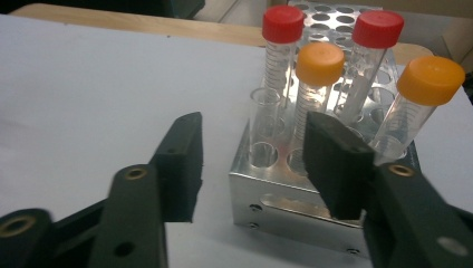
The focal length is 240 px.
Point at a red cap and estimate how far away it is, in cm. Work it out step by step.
Location: (282, 19)
Endpoints: (262, 24), (302, 24)
Size in the image = 302 - 262 = 40 px
Real size ≈ 2.0 cm
Depth = focal length · real size / size in the image = 240 · 2.0 / 40 = 12.0 cm
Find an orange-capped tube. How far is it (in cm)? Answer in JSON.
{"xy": [431, 80], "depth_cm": 9.7}
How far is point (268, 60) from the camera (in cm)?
14.0
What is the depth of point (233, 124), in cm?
25.6
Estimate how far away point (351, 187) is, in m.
0.077
